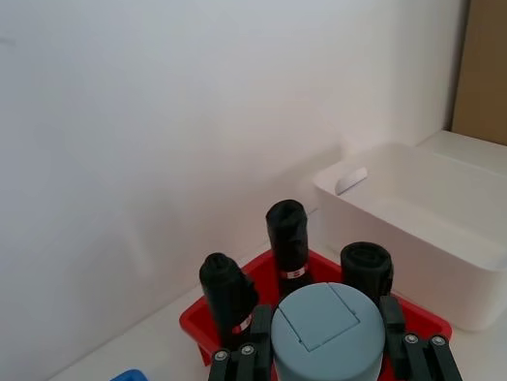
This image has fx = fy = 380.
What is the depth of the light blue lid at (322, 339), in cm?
16.4
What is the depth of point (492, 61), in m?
0.809
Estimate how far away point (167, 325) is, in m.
0.495
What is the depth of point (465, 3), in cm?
82.7
